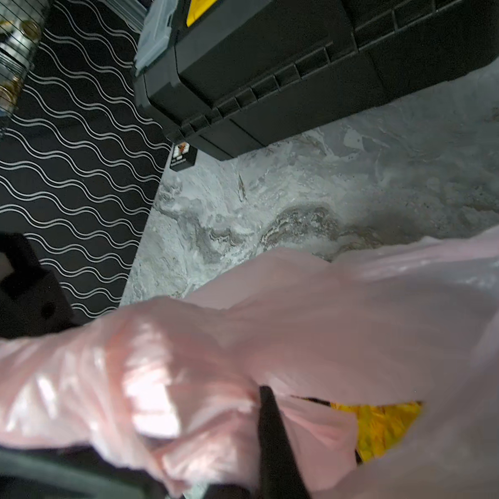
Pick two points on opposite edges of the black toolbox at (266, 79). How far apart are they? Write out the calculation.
Real span ≈ 36.5 cm
Edges: (134, 79), (451, 79)
Span in pixels = 451 − 134 = 317 px
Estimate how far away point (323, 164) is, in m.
0.361
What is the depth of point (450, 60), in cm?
25.6
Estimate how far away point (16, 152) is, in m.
0.519
